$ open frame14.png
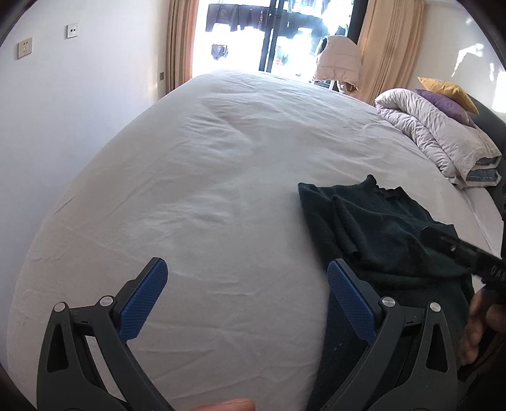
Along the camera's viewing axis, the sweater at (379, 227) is 24 centimetres out.
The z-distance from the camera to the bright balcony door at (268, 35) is 159 centimetres.
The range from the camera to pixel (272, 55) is 178 centimetres.
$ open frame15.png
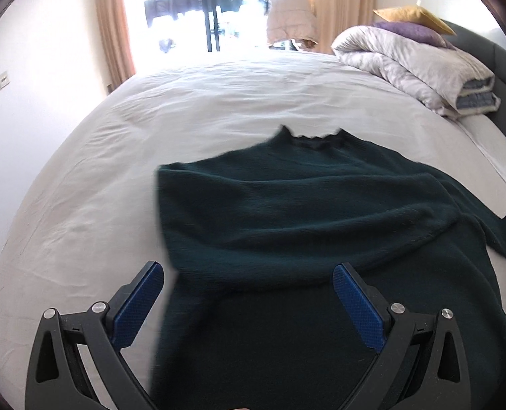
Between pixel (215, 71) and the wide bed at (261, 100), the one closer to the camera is the wide bed at (261, 100).
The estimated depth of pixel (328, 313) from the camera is 13 centimetres.
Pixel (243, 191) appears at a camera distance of 20 centimetres.
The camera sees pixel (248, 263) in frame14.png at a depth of 19 centimetres.
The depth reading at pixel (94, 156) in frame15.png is 28 centimetres.
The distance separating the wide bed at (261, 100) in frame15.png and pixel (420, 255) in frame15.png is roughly 41 centimetres.
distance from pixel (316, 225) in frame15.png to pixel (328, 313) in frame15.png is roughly 8 centimetres
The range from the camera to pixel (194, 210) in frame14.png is 23 centimetres.
